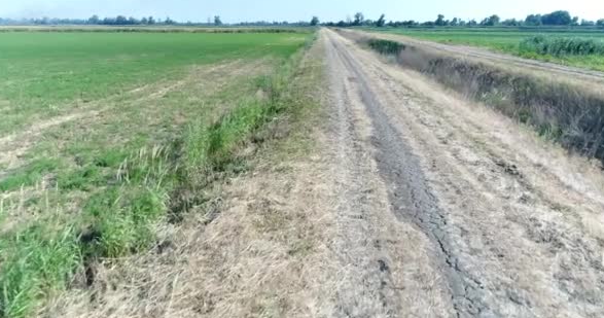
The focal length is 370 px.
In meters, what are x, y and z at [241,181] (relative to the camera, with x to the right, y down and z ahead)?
(-1.11, 0.42, 6.74)

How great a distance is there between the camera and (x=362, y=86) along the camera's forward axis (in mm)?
18510

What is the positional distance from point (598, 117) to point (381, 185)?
810 centimetres

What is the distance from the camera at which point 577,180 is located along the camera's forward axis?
23.2 feet

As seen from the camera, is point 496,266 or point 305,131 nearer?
point 496,266

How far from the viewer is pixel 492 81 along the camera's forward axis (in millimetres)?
17234

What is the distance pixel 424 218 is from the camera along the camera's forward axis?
17.7ft

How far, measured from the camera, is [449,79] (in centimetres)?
2064

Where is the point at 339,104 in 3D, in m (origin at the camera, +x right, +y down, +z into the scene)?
(1.43, -2.10, 14.10)

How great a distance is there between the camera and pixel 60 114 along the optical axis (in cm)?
1349

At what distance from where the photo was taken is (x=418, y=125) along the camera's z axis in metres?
10.9

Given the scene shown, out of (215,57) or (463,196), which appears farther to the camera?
(215,57)

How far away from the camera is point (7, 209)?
6518 mm

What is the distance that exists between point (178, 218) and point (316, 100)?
33.4 ft

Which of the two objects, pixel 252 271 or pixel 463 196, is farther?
pixel 463 196

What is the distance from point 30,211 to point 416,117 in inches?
405

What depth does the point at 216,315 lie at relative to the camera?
11.2 feet

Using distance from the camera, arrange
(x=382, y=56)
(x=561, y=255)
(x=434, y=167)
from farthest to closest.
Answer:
1. (x=382, y=56)
2. (x=434, y=167)
3. (x=561, y=255)

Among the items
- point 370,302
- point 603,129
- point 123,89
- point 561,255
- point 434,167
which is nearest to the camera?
point 370,302

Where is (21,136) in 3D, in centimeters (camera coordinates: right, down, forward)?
(-820, -66, 1075)

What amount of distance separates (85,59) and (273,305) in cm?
4112

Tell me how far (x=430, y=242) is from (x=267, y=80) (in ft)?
58.9

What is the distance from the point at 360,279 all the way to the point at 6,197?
679 centimetres
